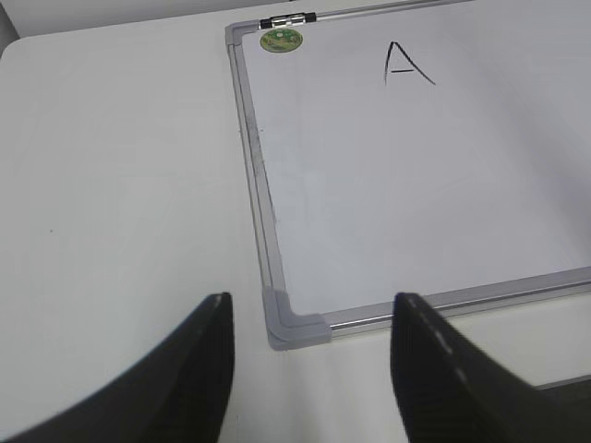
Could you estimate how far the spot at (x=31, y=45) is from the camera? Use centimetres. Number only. 61.0
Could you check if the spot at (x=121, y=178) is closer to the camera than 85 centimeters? Yes.
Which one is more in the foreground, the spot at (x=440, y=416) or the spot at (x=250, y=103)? spot at (x=440, y=416)
